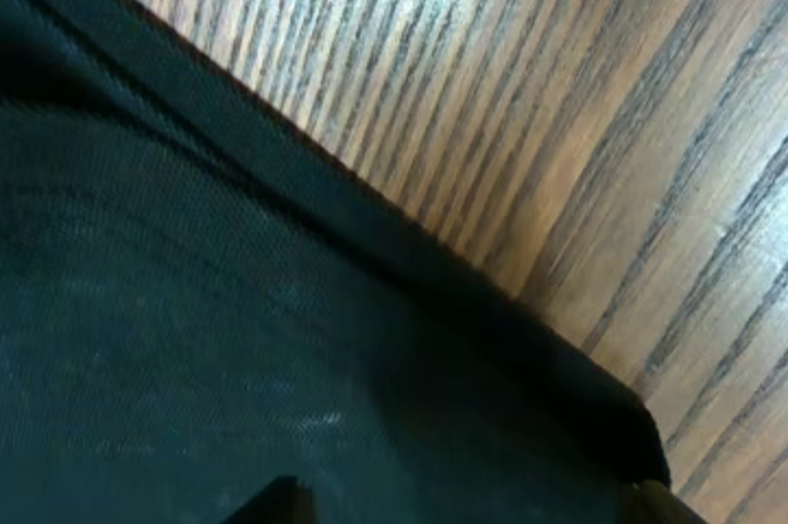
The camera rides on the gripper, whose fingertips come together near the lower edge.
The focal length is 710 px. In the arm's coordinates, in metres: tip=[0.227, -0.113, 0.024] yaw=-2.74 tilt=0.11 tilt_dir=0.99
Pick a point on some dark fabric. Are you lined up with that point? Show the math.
Dark fabric: pixel (116, 322)
Spot straight below the gripper: (479, 381)
Offset right in the image ≈ -0.064 m
Offset up in the image ≈ 0.007 m
Image right, in the arm's axes = (cos(yaw), sin(yaw)) = (cos(-2.74), sin(-2.74)) = (-0.920, -0.391)
Image up, in the arm's axes = (-sin(yaw), cos(yaw)) = (0.391, -0.920)
Move = offset right * image right + offset up * image up = -0.064 * (-0.920, -0.391) + 0.007 * (0.391, -0.920) = (0.062, 0.019) m
Goal = tip + move = (0.227, -0.113) + (0.062, 0.019) = (0.289, -0.094) m
Length of the move = sqrt(0.062^2 + 0.019^2) = 0.065 m
Lined up (within 0.02 m)? 0.065 >= 0.02, so no
